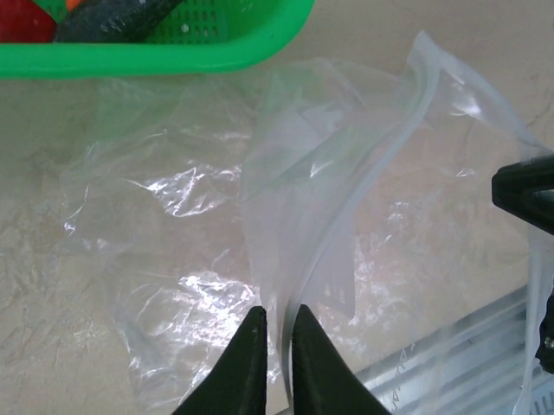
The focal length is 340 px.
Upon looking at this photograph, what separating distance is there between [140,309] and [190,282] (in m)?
0.041

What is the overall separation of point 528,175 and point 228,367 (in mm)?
136

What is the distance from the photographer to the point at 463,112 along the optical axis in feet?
1.048

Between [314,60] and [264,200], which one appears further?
[264,200]

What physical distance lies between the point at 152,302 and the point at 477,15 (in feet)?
1.282

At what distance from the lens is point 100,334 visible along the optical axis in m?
0.246

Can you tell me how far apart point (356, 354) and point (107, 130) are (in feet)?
0.896

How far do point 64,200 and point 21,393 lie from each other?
0.138 metres

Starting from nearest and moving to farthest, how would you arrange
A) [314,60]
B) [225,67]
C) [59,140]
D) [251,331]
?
[251,331] → [225,67] → [59,140] → [314,60]

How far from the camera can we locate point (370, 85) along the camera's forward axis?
30.0cm

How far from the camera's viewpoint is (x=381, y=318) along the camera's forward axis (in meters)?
0.300

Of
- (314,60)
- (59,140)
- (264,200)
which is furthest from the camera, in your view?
(264,200)

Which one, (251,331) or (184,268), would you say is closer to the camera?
(251,331)

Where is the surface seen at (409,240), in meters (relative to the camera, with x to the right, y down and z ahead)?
(0.123, 0.032, 0.306)

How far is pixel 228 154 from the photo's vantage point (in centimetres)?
26.7

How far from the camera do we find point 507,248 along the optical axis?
0.332 m

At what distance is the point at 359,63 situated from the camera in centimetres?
29.2

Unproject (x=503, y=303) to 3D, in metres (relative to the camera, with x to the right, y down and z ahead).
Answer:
(0.229, 0.097, 0.332)

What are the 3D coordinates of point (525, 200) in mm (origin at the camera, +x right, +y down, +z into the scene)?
(103, -2, 136)

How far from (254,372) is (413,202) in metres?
0.278

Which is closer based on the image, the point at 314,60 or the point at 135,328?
the point at 135,328

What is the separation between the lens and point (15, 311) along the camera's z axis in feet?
0.763

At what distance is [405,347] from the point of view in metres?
0.306
